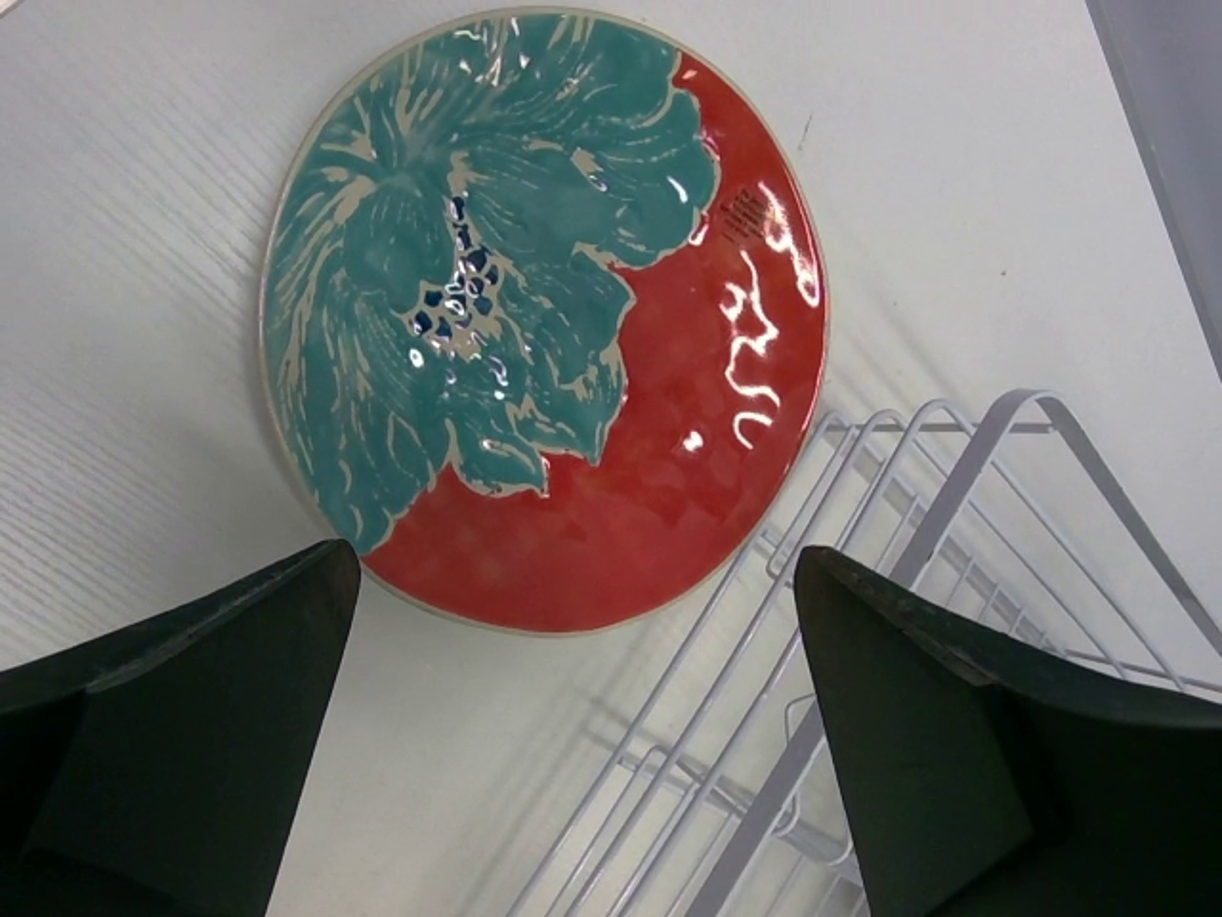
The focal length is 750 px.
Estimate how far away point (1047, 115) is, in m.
0.38
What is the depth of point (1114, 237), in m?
0.42
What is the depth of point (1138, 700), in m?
0.07
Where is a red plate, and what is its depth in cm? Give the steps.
Pixel: (631, 478)
Endpoints: (508, 626), (790, 176)
Size in the image = sqrt((790 - 508)**2 + (626 - 176)**2) = 531 px
Physical size ~ 20.0 cm
Distance = focal length * physical size / size in the image = 750 * 20.0 / 531 = 28.2 cm
